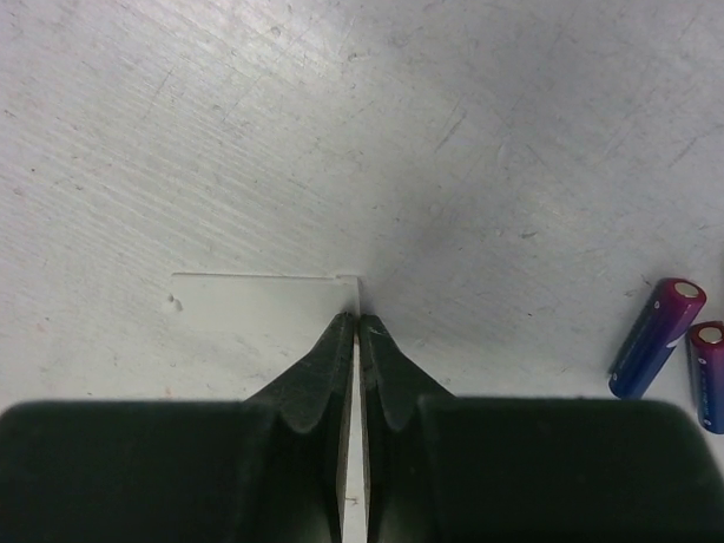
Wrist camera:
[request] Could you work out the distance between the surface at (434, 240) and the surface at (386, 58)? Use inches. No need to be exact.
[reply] 2
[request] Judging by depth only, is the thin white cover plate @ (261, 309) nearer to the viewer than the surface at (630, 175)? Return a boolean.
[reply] False
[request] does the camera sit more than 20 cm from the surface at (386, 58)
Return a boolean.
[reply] False
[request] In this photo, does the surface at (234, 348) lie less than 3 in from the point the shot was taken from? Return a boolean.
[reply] False
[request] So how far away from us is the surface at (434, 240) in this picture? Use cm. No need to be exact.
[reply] 13
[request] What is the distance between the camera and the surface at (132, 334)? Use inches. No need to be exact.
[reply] 7
